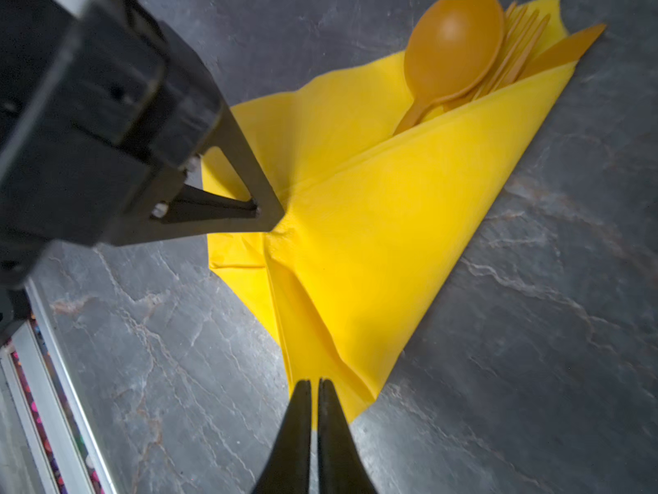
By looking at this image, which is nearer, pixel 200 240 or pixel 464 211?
pixel 464 211

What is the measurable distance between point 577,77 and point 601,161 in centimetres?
3.8

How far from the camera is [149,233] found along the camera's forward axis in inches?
4.08

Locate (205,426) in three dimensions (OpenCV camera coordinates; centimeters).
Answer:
(-7.3, 9.9, 16.2)

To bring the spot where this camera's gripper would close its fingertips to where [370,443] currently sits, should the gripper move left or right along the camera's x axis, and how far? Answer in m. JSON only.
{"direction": "right", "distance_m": 0.027}

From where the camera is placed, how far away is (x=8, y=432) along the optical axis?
19.7cm

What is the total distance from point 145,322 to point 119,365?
0.034m

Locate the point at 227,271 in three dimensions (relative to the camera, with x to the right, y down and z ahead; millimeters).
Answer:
(-60, 13, 159)

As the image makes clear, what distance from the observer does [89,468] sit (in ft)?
0.599

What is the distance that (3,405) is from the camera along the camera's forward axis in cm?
19.9

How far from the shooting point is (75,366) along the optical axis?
0.618ft

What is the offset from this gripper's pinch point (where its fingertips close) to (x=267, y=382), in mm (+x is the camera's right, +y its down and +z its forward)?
(-28, 23, 59)

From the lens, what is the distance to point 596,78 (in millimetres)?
129

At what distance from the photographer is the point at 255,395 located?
0.156 m

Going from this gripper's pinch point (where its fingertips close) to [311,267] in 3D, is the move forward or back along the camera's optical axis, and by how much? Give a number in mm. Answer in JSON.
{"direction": "forward", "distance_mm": 50}

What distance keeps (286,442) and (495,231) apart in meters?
0.121

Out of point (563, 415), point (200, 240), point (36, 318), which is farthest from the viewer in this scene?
point (36, 318)

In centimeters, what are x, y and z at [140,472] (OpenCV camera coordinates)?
(-11.8, 13.1, 17.0)

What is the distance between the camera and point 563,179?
0.129m

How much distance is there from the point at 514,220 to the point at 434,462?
111 mm

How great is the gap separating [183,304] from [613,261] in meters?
0.218

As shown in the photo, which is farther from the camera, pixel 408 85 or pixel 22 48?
pixel 408 85

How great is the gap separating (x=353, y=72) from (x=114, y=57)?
12.8 cm

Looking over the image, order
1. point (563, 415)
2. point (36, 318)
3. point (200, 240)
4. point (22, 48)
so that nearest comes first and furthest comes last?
1. point (22, 48)
2. point (563, 415)
3. point (200, 240)
4. point (36, 318)

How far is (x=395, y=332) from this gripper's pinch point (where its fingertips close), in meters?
0.054

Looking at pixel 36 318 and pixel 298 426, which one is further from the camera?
pixel 36 318

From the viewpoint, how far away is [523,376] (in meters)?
0.129
